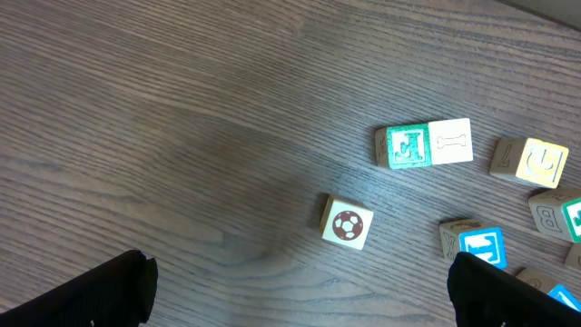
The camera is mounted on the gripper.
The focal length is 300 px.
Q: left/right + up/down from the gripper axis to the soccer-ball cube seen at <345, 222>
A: Right: 3.9 cm, down: 5.8 cm
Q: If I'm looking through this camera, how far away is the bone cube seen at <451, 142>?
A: 20.8 cm
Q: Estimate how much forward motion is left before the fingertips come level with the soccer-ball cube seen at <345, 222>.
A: 10.0 cm
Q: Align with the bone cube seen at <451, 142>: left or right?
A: Right
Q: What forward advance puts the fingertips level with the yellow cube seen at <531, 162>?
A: 11.7 cm
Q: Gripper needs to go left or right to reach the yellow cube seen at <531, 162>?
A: Right
